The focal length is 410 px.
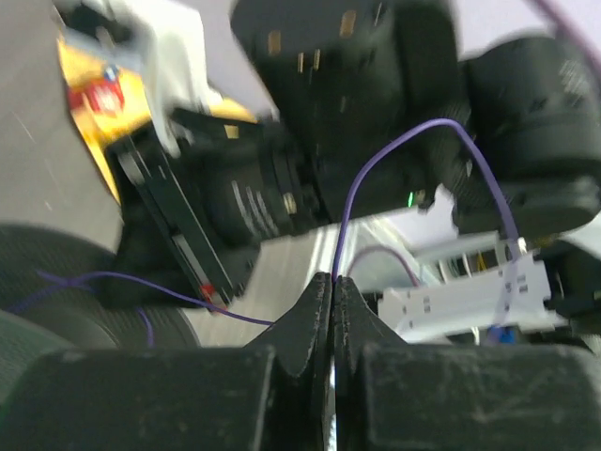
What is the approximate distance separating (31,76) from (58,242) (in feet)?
0.919

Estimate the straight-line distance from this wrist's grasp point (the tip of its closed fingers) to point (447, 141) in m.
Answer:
0.069

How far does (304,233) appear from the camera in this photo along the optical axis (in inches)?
8.05

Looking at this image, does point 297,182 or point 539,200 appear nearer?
point 539,200

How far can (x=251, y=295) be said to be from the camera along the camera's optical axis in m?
0.547

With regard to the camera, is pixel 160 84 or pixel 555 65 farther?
pixel 160 84

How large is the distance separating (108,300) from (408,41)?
22.3cm

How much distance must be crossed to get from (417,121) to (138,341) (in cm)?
22.2

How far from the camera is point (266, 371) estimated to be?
3.5cm

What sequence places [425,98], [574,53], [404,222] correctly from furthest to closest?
[404,222] > [574,53] > [425,98]

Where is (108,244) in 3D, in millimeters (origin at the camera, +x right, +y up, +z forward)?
(-198, -20, 440)

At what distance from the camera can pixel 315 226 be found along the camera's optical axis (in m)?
0.202

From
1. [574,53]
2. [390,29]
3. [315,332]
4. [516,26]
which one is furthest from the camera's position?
[516,26]

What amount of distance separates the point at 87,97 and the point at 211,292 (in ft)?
1.102

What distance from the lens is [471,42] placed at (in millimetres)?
519

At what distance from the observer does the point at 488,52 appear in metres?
0.172

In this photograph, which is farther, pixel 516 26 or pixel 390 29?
pixel 516 26

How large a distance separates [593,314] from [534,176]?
0.816 ft

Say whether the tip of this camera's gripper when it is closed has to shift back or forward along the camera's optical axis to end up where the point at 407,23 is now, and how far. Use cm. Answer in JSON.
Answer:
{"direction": "back", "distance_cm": 3.0}

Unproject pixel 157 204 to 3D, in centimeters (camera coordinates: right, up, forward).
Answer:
(-6.6, 1.0, 19.4)

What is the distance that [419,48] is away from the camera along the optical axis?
0.409ft

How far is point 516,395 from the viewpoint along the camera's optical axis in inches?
1.19

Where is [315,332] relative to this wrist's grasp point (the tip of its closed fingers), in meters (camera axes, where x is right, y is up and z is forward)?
(-0.008, -0.004, -0.063)

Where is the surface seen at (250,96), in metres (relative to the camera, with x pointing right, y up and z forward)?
(-0.077, 0.203, 0.649)

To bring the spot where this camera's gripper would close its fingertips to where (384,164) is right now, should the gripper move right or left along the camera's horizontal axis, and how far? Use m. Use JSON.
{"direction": "right", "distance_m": 0.026}

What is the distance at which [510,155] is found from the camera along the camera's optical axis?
15.1 centimetres
